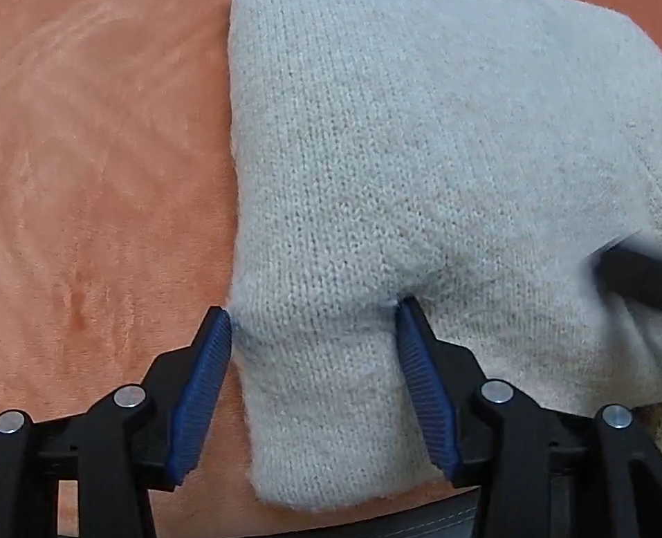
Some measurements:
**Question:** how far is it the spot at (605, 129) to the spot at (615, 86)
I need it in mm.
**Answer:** 38

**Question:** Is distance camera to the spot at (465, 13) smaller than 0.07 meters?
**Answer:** No

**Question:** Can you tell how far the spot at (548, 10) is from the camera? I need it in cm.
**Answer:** 18.1

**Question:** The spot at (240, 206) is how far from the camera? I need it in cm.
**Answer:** 14.3

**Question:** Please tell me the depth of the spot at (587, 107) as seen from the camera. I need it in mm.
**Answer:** 159

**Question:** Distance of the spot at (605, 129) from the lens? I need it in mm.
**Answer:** 157

